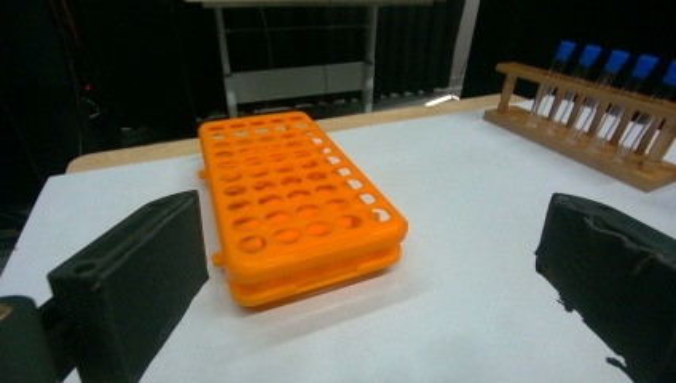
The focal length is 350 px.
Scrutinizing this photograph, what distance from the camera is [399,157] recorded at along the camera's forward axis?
43.2 centimetres

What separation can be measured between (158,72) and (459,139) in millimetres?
1514

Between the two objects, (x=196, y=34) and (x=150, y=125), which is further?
(x=196, y=34)

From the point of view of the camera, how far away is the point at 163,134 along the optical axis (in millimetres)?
1847

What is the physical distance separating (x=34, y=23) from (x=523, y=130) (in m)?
1.371

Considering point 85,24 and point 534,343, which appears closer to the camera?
point 534,343

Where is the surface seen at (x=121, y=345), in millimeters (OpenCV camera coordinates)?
(-38, 27, 60)

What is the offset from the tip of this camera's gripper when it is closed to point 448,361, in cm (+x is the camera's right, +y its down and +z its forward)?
(5.7, 9.5, 9.5)

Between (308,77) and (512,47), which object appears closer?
(512,47)

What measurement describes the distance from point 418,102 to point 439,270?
239.1 cm

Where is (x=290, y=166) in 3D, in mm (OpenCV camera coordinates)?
(-42, -23, 312)

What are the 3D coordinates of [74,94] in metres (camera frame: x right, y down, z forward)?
(-0.897, -0.331, 1.165)

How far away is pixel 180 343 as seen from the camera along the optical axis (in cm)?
21.4

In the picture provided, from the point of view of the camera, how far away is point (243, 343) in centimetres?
21.5

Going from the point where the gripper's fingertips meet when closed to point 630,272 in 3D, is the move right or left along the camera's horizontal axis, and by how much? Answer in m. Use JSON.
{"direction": "right", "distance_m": 0.046}

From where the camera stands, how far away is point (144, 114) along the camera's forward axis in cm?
173.1

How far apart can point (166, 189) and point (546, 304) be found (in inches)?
14.09

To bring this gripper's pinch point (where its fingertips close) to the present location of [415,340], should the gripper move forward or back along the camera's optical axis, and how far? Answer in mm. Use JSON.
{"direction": "forward", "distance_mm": 106}

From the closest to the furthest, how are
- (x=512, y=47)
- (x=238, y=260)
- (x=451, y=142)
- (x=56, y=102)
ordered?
(x=238, y=260), (x=451, y=142), (x=56, y=102), (x=512, y=47)

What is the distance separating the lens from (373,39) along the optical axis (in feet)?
5.930

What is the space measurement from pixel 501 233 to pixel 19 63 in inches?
54.99

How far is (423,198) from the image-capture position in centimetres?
35.5

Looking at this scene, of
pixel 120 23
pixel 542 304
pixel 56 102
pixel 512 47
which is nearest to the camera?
pixel 542 304

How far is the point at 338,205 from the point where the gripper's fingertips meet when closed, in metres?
0.150

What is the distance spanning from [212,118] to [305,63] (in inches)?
26.46

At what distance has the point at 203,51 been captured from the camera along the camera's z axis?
1.952 metres

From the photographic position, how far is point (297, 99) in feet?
7.553
